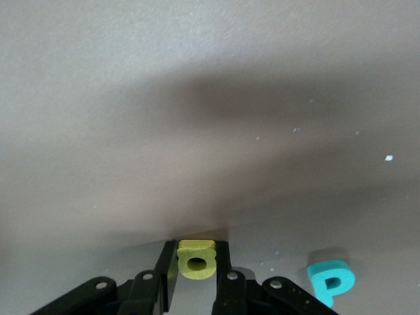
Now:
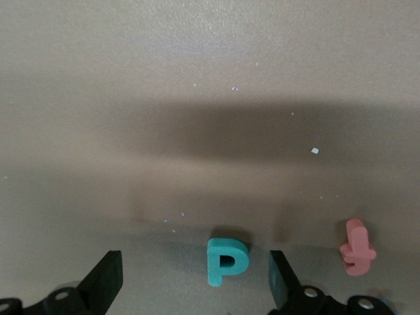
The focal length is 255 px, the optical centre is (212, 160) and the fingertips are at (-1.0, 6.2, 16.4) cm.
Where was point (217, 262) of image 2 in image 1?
[324, 286]
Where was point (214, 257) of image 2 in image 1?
[319, 283]
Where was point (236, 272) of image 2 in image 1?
[345, 290]
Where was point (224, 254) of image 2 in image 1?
[328, 278]
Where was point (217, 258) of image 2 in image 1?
[323, 283]
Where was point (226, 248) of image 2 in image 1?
[329, 271]
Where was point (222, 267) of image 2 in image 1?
[329, 289]
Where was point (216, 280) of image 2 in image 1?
[327, 302]
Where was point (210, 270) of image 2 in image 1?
[318, 295]
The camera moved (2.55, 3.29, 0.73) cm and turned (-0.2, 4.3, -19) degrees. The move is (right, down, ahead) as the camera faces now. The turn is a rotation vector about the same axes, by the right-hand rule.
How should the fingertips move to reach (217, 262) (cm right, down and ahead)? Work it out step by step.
Same point in image 1: (324, 286)
Lens distortion: small
With the camera's turn undone = (324, 286) rotated by (0.2, -4.3, 19) degrees = (257, 308)
Shift in y = 308 - 262 = 46 px
Pixels from centre = 308 - 160 = 148 px
Depth = (focal length × move down - pixels from centre × move ahead) / shift = (255 × 3.29 - 148 × 0.73) / 46 = (838.95 - 108.04) / 46 = 730.91 / 46 = 15.9 cm
Right of the camera = (x - centre x) × depth / focal length = (217 - 212) × 15.9 / 255 = 0.3 cm
Down from the camera = (y - centre y) × depth / focal length = (262 - 160) × 15.9 / 255 = 6.4 cm
Offset = (right, down, depth) - fingertips = (0.3, 6.4, 15.9) - (-1.0, 6.2, 16.4) = (1.3, 0.2, -0.5) cm
Is that point where the fingertips would close? yes
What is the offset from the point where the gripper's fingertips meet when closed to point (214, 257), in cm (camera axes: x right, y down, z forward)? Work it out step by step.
Same point in image 1: (319, 283)
Lens distortion: small
With the camera's turn undone = (319, 283) rotated by (0.2, -4.3, 19) degrees = (253, 304)
Shift in y = 304 - 257 = 47 px
Pixels from centre = 304 - 160 = 144 px
Depth = (focal length × move down - pixels from centre × move ahead) / shift = (255 × 3.29 - 144 × 0.73) / 47 = (838.95 - 105.12) / 47 = 733.83 / 47 = 15.6 cm
Right of the camera = (x - centre x) × depth / focal length = (214 - 212) × 15.6 / 255 = 0.1 cm
Down from the camera = (y - centre y) × depth / focal length = (257 - 160) × 15.6 / 255 = 5.9 cm
Offset = (right, down, depth) - fingertips = (0.1, 5.9, 15.6) - (-1.0, 6.2, 16.4) = (1.1, -0.3, -0.8) cm
Is that point where the fingertips would close? yes
